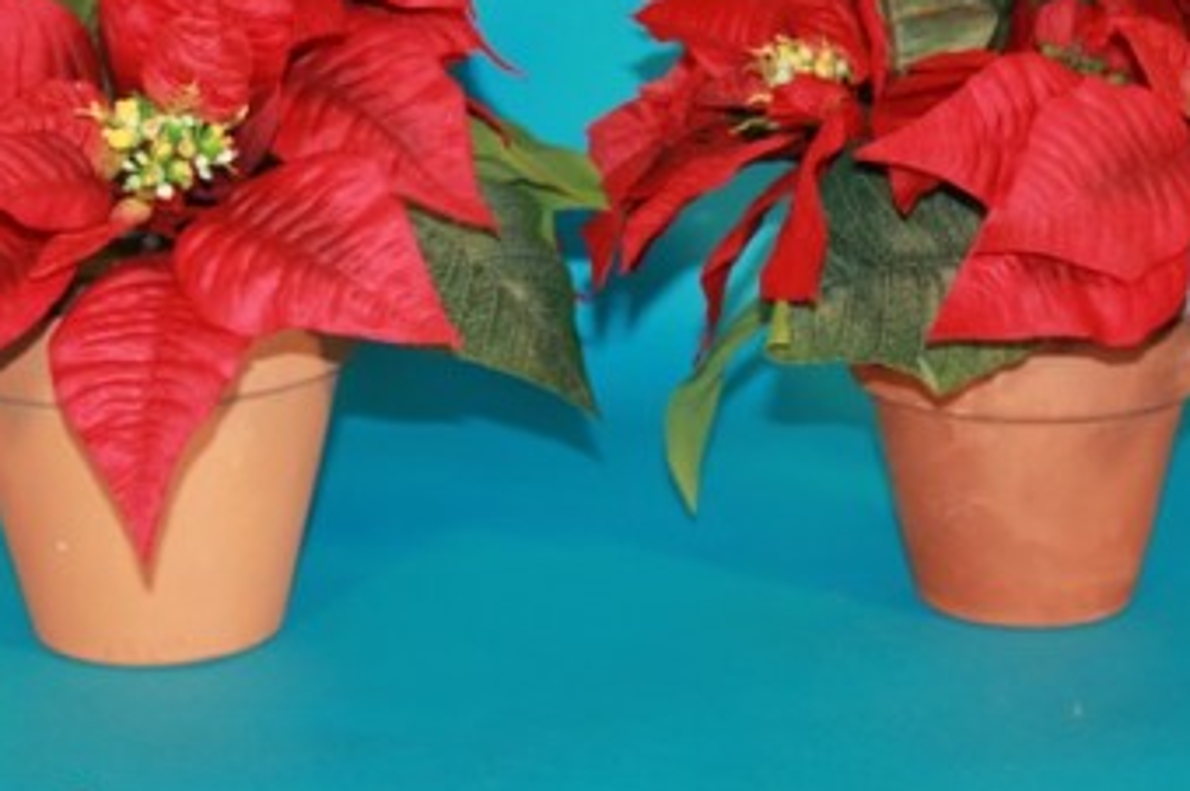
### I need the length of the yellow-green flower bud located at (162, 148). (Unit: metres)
It's about 0.048 m long.

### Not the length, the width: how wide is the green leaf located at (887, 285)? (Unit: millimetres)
Probably around 78 mm.

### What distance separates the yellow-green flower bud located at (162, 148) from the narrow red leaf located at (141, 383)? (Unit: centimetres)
Roughly 9.1 cm.

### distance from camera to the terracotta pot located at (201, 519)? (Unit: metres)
The camera is 1.653 m from the terracotta pot located at (201, 519).

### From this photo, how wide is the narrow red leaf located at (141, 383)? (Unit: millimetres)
About 62 mm across.

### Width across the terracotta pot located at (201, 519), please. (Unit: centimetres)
Somewhere near 13.4 cm.

